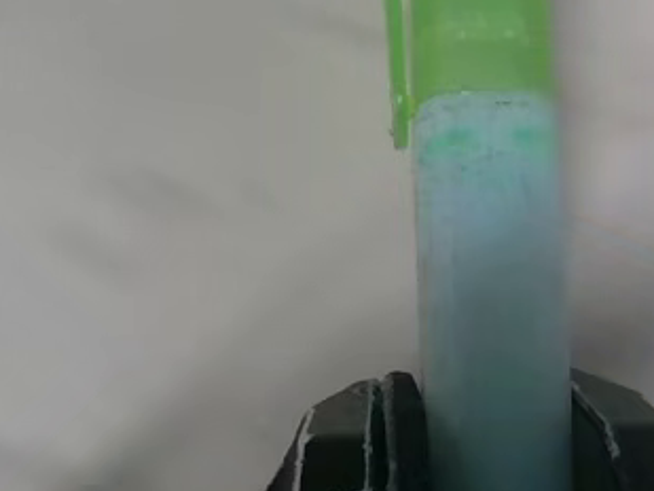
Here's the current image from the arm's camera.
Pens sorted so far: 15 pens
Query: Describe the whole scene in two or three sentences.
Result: A pen or marker with a bright green cap and a pale bluish body stands upright in the view, close to the camera. Black gripper fingers are at the bottom on both sides of it. The background is a plain, blurry, whitish-grey surface.
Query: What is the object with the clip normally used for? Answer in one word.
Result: Writing
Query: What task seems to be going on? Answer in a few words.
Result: Gripping a capped pen or marker
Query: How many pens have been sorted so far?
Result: 15 pens have been sorted so far.
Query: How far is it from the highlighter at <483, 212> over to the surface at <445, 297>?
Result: Around 0.9 cm
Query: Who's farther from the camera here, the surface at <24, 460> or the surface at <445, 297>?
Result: The surface at <24, 460>
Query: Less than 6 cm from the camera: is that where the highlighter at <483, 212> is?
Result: No
